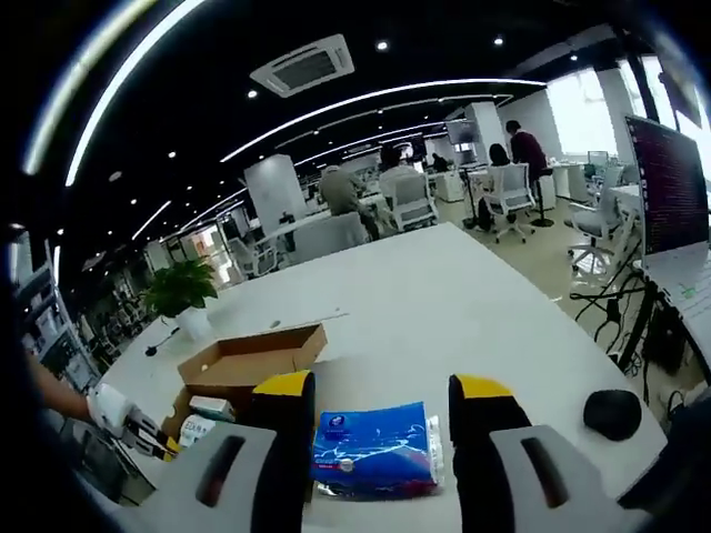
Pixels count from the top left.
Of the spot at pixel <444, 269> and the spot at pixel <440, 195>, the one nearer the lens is the spot at pixel <444, 269>.
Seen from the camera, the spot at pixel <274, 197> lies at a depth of 5.26 m.
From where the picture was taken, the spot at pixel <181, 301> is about 0.67 m away.
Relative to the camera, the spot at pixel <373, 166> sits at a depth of 5.05 m.
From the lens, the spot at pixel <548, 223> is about 2.60 m away.
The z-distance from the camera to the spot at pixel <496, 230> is 2.91 m.
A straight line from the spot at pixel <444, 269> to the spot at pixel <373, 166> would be 5.02 m long.
